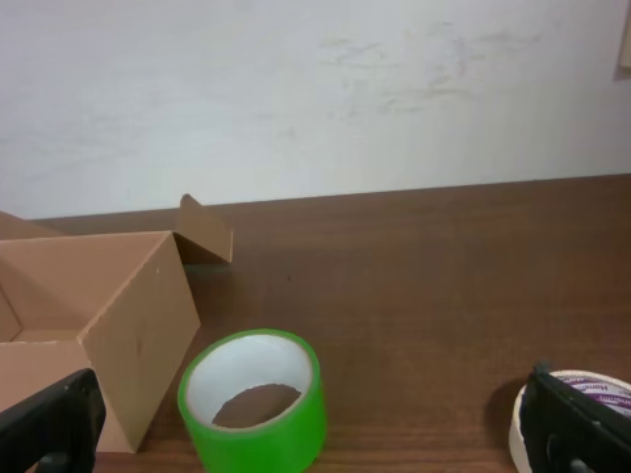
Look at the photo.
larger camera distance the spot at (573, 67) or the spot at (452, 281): the spot at (573, 67)
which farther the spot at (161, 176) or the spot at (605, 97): the spot at (161, 176)
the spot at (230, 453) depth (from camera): 23.8 cm
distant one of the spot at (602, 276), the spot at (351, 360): the spot at (602, 276)
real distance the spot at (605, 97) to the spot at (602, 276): 28.6 cm
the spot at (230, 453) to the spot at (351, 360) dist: 12.5 cm
